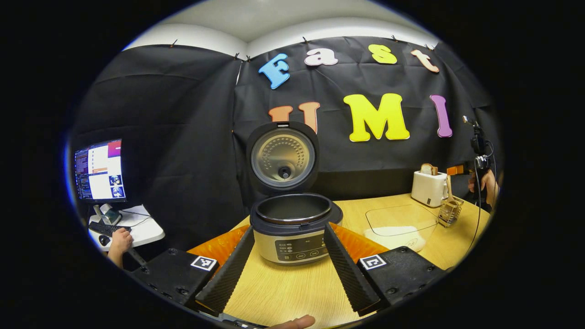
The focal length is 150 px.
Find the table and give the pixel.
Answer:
[283, 288]

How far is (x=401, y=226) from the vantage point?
33.9 centimetres

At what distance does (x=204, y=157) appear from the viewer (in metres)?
0.769

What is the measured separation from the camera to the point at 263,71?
2.730 feet

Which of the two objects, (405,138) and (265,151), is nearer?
(265,151)

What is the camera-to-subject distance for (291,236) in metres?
0.229

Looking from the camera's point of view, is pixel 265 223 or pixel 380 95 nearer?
pixel 265 223

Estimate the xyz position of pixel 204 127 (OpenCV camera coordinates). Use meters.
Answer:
(-0.547, -0.276, 0.764)

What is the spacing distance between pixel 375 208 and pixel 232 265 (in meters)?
0.641

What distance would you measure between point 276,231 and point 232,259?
17.3 cm

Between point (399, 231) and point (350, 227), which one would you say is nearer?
point (399, 231)

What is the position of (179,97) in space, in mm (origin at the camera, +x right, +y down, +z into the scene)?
(-685, -472, 584)

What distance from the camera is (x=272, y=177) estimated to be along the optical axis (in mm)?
438

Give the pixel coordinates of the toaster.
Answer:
(429,187)

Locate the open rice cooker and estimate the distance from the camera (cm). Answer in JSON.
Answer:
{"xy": [293, 228], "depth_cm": 24.4}

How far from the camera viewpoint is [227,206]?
2.776 ft

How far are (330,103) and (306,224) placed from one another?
70.7 centimetres

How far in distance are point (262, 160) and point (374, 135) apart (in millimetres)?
560

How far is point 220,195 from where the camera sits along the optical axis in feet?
2.705

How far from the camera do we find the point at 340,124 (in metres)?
0.696
